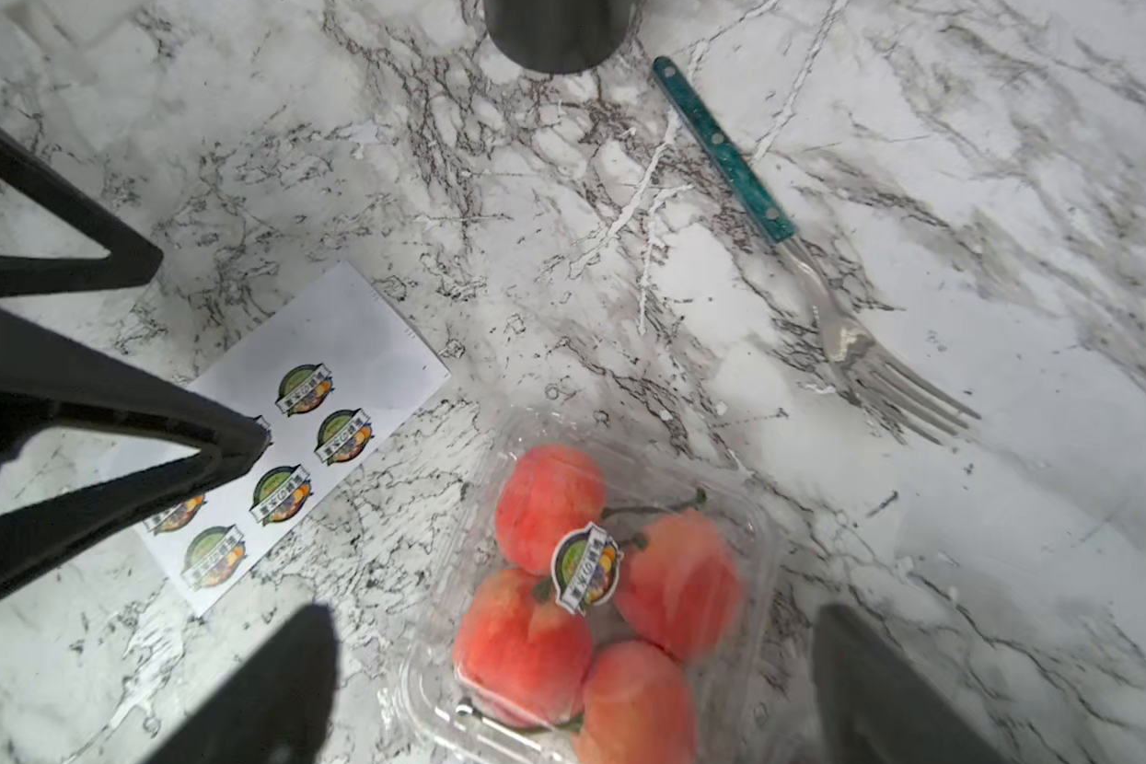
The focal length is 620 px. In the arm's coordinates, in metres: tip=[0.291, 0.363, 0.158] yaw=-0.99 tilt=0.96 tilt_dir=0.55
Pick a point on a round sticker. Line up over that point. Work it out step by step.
Round sticker: at (583, 567)
Going straight down, the gripper lands at: (562, 653)
Error right in the image ~ 0.005 m
Error up in the image ~ 0.023 m
Image right, in the arm's axes = (cos(yaw), sin(yaw)) = (cos(-0.99), sin(-0.99)) = (0.549, -0.836)
Image up, in the arm's axes = (-sin(yaw), cos(yaw)) = (0.836, 0.549)
Move = error right * image right + error up * image up = 0.005 * (0.549, -0.836) + 0.023 * (0.836, 0.549) = (0.022, 0.008) m
Goal = tip + move = (0.291, 0.363) + (0.022, 0.008) = (0.313, 0.371) m
Length of the move = sqrt(0.022**2 + 0.008**2) = 0.023 m
Already lined up (within 0.02 m)? 0.023 >= 0.02, so no
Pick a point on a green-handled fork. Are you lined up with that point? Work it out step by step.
Green-handled fork: at (767, 217)
Going straight down, the gripper lands at: (562, 653)
Error right in the image ~ 0.093 m
Error up in the image ~ 0.171 m
Image right, in the arm's axes = (cos(yaw), sin(yaw)) = (cos(-0.99), sin(-0.99)) = (0.549, -0.836)
Image up, in the arm's axes = (-sin(yaw), cos(yaw)) = (0.836, 0.549)
Move = error right * image right + error up * image up = 0.093 * (0.549, -0.836) + 0.171 * (0.836, 0.549) = (0.194, 0.016) m
Goal = tip + move = (0.291, 0.363) + (0.194, 0.016) = (0.485, 0.379) m
Length of the move = sqrt(0.194**2 + 0.016**2) = 0.195 m
Lined up (within 0.02 m)? 0.195 >= 0.02, so no
